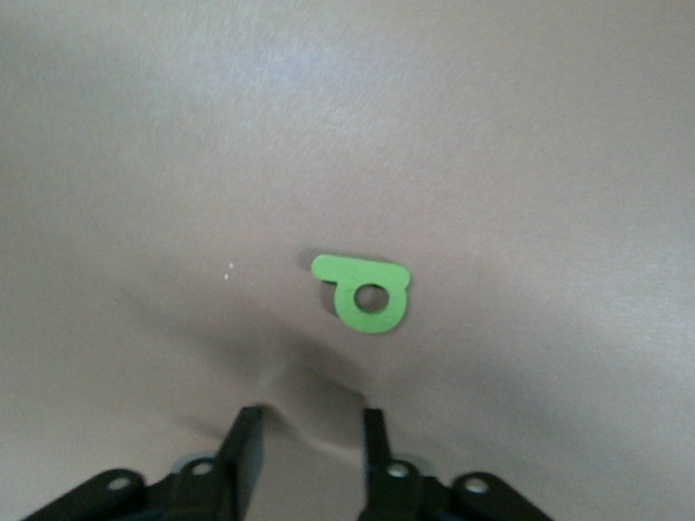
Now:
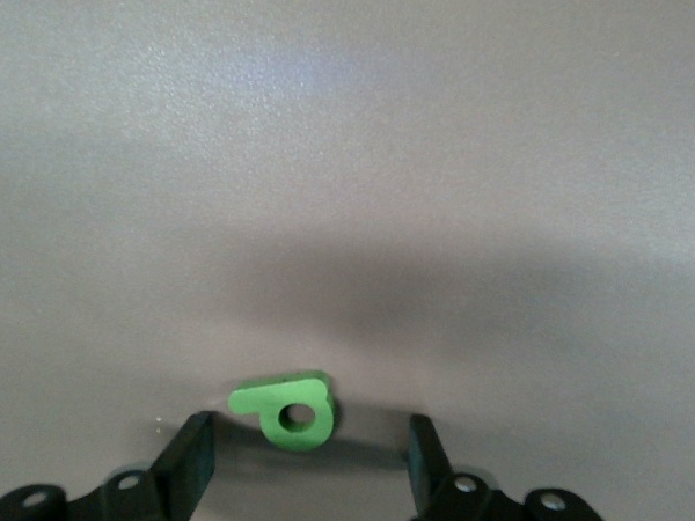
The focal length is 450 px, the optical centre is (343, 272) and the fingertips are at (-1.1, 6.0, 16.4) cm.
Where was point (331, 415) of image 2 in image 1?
[405, 304]
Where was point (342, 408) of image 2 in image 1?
[411, 305]
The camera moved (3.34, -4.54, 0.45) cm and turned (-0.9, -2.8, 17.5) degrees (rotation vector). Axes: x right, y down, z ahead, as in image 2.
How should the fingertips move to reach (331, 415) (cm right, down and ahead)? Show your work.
Same point in image 1: (405, 304)
Lens distortion: small
Without the rotation = (405, 304) rotated by (0.9, 2.8, -17.5) degrees = (433, 274)
Shift in y = 274 − 415 = -141 px
Pixels from centre = 274 − 272 = 2 px
Depth = (focal length × move down − pixels from centre × move ahead) ÷ shift = (450 × (-4.54) − 2 × 0.45) ÷ (-141) = (-2043 − 0.9) ÷ (-141) = -2043.9 ÷ (-141) = 14.5 cm
Right of the camera = (x − centre x) × depth ÷ focal length = (331 − 343) × 14.5 ÷ 450 = -0.4 cm
Down from the camera = (y − centre y) × depth ÷ focal length = (415 − 272) × 14.5 ÷ 450 = 4.6 cm
Offset = (right, down, depth) − fingertips = (-0.4, 4.6, 14.5) − (-1.1, 6.0, 16.4) = (0.7, -1.4, -1.9) cm
Between the fingers? maybe
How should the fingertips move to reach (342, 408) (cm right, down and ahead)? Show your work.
Same point in image 1: (411, 305)
Lens distortion: small
Without the rotation = (411, 305) rotated by (0.9, 2.8, -17.5) degrees = (439, 273)
Shift in y = 273 − 408 = -135 px
Pixels from centre = 273 − 272 = 1 px
Depth = (focal length × move down − pixels from centre × move ahead) ÷ shift = (450 × (-4.54) − 1 × 0.45) ÷ (-135) = (-2043 − 0.45) ÷ (-135) = -2043.45 ÷ (-135) = 15.1 cm
Right of the camera = (x − centre x) × depth ÷ focal length = (342 − 343) × 15.1 ÷ 450 = 0.0 cm
Down from the camera = (y − centre y) × depth ÷ focal length = (408 − 272) × 15.1 ÷ 450 = 4.6 cm
Offset = (right, down, depth) − fingertips = (0.0, 4.6, 15.1) − (-1.1, 6.0, 16.4) = (1.1, -1.4, -1.3) cm
Between the fingers? maybe
